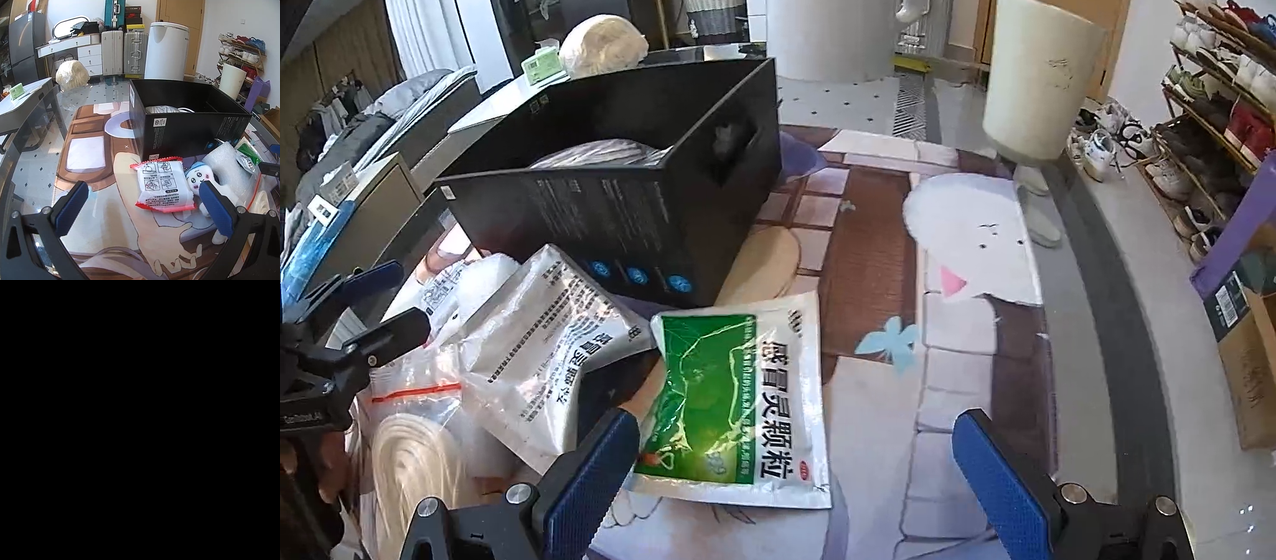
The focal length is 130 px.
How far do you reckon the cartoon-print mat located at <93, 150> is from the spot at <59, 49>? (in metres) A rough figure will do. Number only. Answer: 2.00
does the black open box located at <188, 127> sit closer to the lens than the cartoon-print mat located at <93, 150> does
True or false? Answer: true
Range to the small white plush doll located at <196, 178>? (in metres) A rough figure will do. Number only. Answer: 0.13
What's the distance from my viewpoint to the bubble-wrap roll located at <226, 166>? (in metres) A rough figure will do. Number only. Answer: 0.12
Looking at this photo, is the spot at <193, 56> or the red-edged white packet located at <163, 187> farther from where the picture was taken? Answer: spot at <193, 56>
